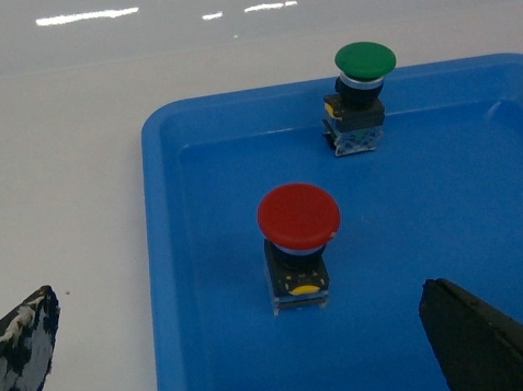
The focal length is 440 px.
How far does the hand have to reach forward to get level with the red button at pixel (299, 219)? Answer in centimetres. approx. 9.6 cm
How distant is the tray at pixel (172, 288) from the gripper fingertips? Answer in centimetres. approx. 14.0 cm
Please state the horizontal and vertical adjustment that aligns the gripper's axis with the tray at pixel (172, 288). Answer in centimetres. left 2.3 cm; down 9.1 cm
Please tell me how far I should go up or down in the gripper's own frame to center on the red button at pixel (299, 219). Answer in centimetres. down 4.1 cm
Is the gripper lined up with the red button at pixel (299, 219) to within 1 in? nope
